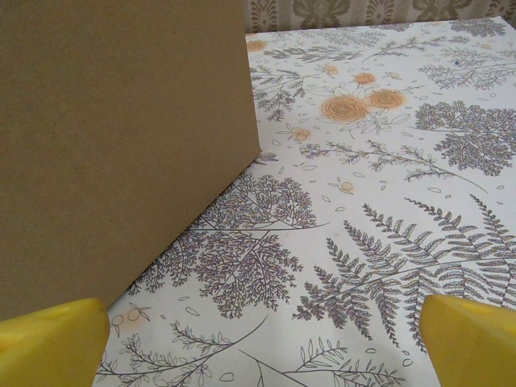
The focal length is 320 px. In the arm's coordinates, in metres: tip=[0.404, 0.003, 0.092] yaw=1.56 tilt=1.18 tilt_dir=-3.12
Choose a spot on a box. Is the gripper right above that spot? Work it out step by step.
Box: at (127, 120)
Where the gripper would land: (275, 376)
Gap right in the picture ≈ -0.056 m
Gap up in the picture ≈ 0.078 m
Picture right, in the arm's axes = (cos(yaw), sin(yaw)) = (cos(1.56), sin(1.56)) = (0.011, 1.000)
Picture up, in the arm's axes = (-sin(yaw), cos(yaw)) = (-1.000, 0.011)
Move = gap right × picture right + gap up × picture up = -0.056 × (0.011, 1.000) + 0.078 × (-1.000, 0.011) = (-0.079, -0.055) m
Target = tip + move = (0.404, 0.003) + (-0.079, -0.055) = (0.325, -0.052) m
Length of the move = √((-0.079)² + (-0.055)²) = 0.096 m
Lined up (within 0.02 m)? 0.096 ≥ 0.02, so no
